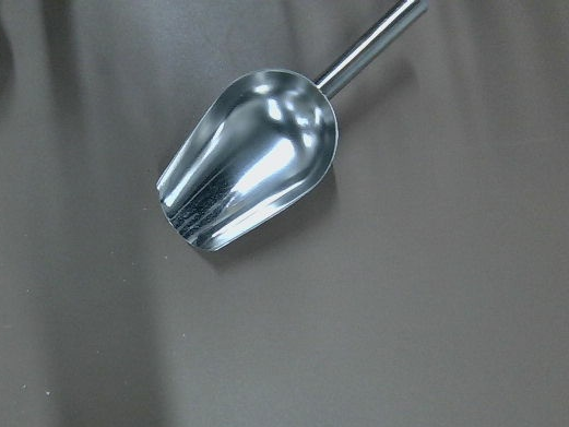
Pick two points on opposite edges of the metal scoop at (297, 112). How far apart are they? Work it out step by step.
Physical span: about 8.1 cm
Endpoints: (254, 72), (336, 147)
Span in pixels = sqrt((336 - 254)^2 + (147 - 72)^2) = 111 px
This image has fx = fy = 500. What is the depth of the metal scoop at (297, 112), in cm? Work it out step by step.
Distance from the camera = focal length * physical span / span in pixels = 500 * 8.1 / 111 = 36.5 cm
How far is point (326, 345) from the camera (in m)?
0.394
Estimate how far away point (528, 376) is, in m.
0.386
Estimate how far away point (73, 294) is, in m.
0.405
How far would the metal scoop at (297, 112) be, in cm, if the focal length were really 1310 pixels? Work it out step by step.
Distance from the camera = focal length * physical span / span in pixels = 1310 * 8.1 / 111 = 95.6 cm
